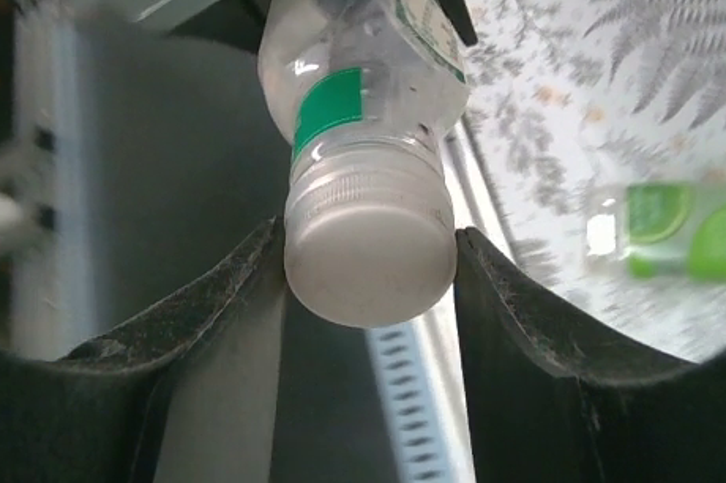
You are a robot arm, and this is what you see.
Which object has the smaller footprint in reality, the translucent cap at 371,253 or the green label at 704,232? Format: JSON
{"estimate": "translucent cap"}
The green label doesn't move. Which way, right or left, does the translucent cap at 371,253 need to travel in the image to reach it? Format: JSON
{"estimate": "right"}
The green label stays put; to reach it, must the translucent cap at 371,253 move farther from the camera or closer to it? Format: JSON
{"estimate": "farther"}
